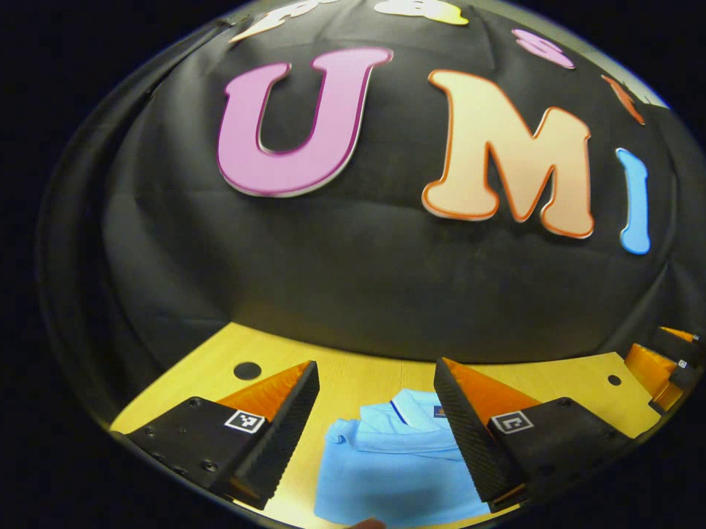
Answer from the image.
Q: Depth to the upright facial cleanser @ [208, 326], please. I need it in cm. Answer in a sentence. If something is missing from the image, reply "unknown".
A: unknown
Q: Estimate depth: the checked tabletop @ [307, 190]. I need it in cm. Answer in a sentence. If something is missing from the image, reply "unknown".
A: unknown
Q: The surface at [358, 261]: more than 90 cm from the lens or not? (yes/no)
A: no
